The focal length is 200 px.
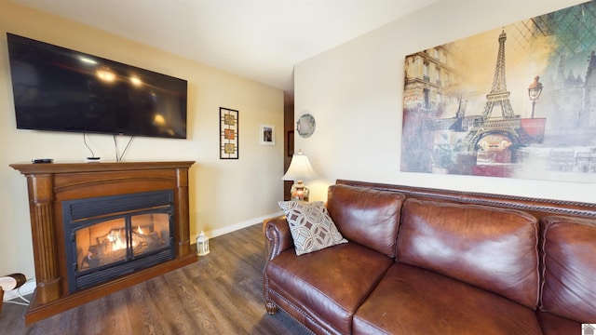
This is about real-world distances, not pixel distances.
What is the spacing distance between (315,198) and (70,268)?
238 cm

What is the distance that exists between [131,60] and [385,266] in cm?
312

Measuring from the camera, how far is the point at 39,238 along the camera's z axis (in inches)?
58.2

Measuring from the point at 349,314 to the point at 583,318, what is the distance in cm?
108

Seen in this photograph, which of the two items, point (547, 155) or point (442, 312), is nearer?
point (442, 312)

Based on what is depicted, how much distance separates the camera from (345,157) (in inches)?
91.8

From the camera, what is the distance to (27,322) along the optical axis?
140cm

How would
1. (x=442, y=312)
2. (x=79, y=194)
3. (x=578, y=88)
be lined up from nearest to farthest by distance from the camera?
(x=442, y=312)
(x=578, y=88)
(x=79, y=194)

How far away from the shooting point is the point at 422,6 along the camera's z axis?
1.71 m

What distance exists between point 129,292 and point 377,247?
7.11 feet

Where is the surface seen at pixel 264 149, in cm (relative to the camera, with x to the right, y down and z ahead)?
(-60, -32, 349)

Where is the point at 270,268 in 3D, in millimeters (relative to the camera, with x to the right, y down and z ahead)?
(-198, 729, 1428)

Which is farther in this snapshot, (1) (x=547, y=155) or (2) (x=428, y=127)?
(2) (x=428, y=127)

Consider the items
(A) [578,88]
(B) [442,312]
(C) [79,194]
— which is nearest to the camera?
(B) [442,312]

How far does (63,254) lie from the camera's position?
1599 millimetres

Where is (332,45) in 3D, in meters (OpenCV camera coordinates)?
(0.41, -1.43, 2.32)

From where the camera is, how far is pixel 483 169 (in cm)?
149

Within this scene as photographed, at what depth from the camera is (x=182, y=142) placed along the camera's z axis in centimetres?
254

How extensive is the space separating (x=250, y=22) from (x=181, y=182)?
180cm

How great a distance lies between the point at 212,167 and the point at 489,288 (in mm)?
2984

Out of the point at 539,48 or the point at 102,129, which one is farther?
the point at 102,129

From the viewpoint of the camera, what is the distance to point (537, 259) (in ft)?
3.51

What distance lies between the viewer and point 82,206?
1660mm
